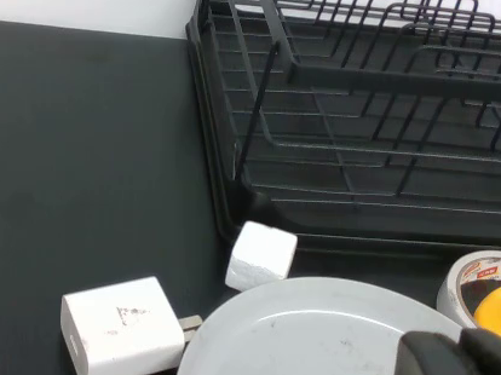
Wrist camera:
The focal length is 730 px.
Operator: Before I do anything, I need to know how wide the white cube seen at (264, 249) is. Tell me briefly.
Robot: 34 mm
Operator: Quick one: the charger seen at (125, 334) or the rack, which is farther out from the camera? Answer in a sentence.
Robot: The rack is farther.
